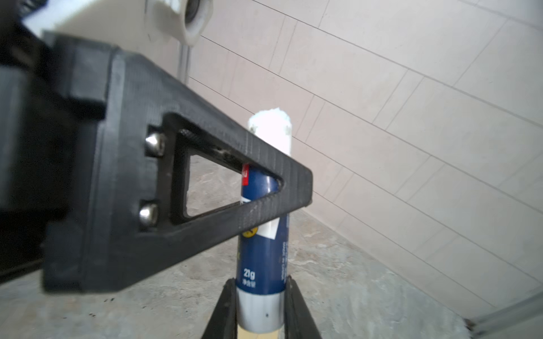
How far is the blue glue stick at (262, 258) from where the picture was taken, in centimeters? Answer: The depth is 8.4 cm.
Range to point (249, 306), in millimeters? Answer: 83 mm or so.
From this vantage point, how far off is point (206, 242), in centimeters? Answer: Close to 6.7 cm.
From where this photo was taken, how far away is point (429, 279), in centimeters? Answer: I'd estimate 59.3 cm.
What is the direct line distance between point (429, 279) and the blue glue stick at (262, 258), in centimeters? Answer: ~77.3 cm
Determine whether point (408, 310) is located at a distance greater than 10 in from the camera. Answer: yes
